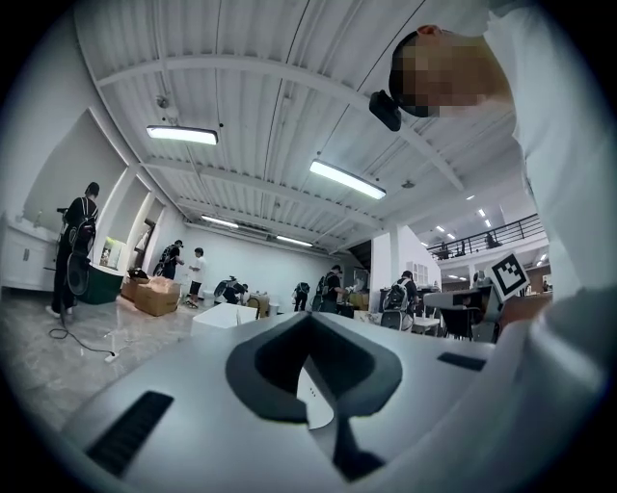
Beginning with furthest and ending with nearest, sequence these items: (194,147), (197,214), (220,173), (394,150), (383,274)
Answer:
(197,214) → (383,274) → (220,173) → (194,147) → (394,150)

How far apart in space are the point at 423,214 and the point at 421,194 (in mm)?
377

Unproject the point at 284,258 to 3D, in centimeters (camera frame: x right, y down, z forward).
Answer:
(-82.1, 52.5, 489.6)

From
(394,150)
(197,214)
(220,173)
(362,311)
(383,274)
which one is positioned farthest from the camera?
(197,214)

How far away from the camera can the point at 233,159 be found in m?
2.054

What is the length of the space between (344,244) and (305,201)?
232.1 centimetres

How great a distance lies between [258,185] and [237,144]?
80.7 centimetres

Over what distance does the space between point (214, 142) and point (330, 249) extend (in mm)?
4283

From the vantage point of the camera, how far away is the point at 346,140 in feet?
5.139

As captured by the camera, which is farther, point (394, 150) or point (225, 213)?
point (225, 213)

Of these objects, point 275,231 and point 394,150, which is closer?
point 394,150

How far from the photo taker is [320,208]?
2.835 metres

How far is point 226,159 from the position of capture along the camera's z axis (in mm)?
2048

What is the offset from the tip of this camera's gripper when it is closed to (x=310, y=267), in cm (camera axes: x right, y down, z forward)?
(6.3, 80.5, 501.7)

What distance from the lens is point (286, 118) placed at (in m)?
1.388

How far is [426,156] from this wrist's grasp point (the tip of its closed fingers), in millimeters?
2094

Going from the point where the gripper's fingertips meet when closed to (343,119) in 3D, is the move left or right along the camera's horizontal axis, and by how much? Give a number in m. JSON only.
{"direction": "right", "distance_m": 0.383}

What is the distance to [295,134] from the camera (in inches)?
62.42

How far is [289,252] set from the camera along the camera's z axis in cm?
500.7

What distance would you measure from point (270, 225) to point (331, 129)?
311.0 cm

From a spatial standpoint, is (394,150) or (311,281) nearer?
(394,150)

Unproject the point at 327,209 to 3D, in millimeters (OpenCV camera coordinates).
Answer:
(369, -681, 2853)

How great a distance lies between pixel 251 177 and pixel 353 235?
3118 millimetres

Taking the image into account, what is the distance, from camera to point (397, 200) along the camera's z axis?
2493mm

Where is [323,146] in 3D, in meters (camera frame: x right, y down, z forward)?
(0.194, -1.290, 1.725)

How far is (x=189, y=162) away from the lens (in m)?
2.061

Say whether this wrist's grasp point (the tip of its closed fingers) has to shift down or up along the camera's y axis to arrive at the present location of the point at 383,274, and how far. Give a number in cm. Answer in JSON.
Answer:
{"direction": "down", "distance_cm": 75.0}
